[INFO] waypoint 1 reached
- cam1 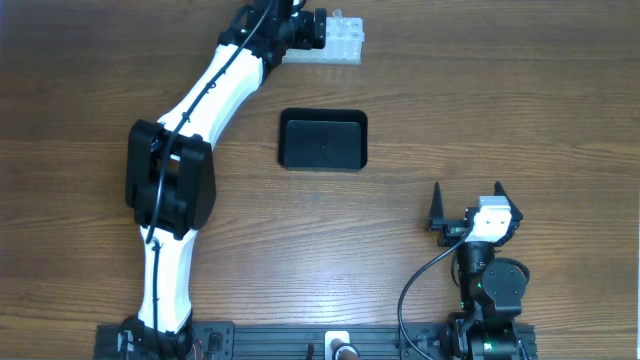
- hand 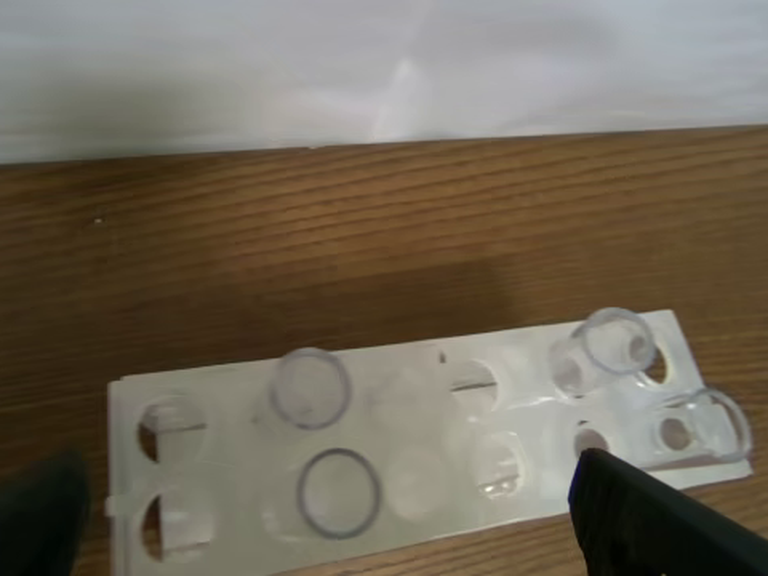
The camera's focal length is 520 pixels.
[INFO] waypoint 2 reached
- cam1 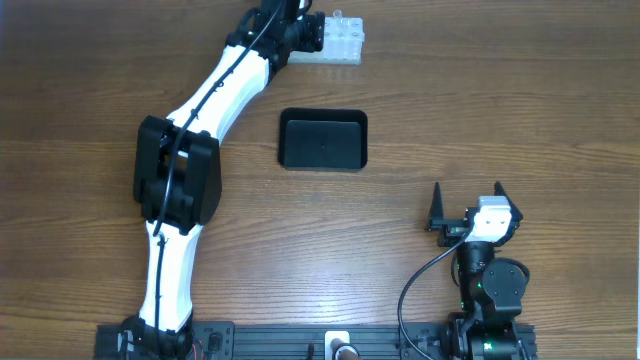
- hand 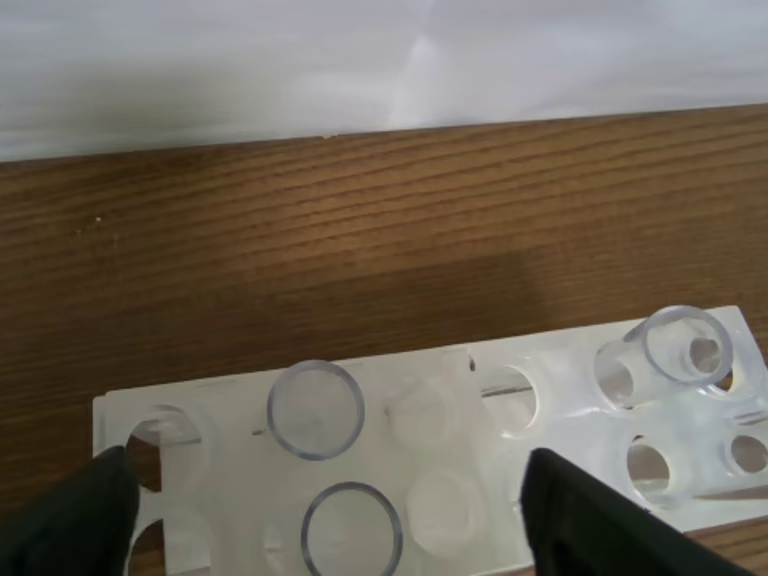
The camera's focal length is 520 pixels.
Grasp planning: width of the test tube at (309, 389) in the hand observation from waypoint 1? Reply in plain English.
Just about 2.2 cm.

